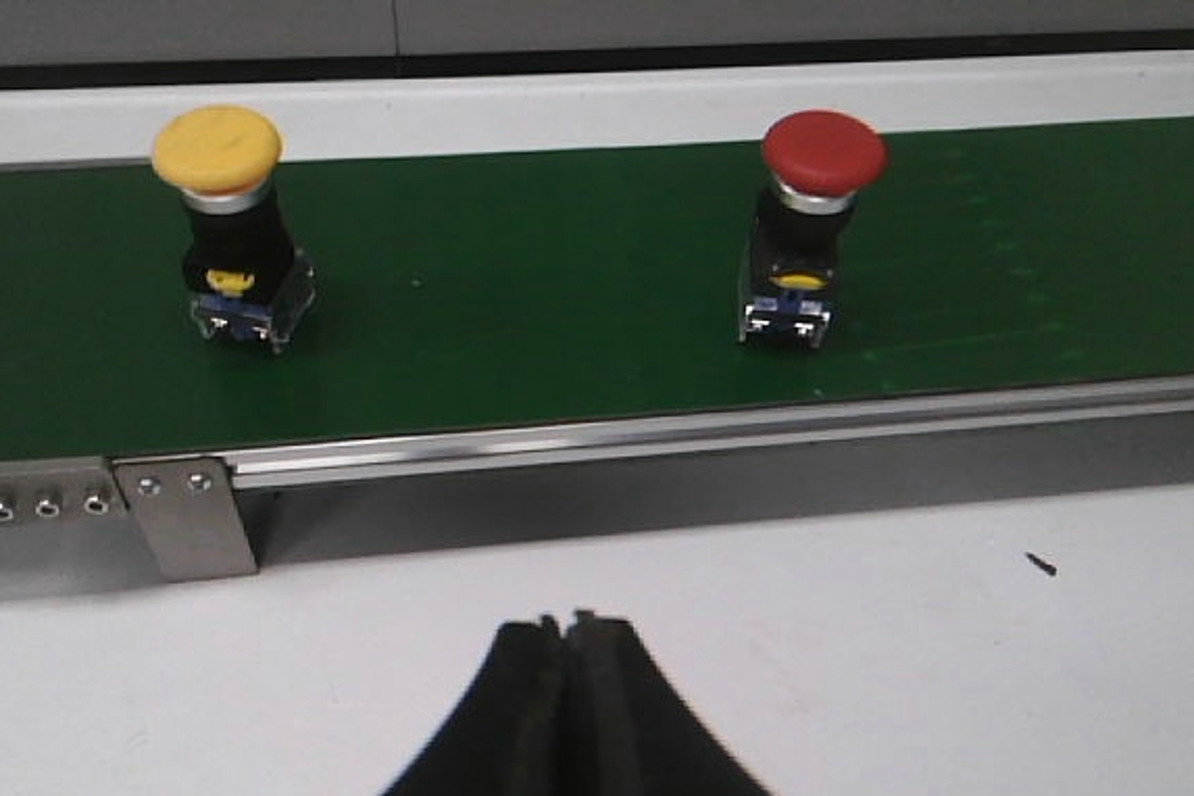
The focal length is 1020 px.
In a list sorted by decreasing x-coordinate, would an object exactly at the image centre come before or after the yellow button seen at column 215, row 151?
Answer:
Before.
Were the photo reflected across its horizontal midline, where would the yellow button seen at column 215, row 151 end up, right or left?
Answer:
Left.
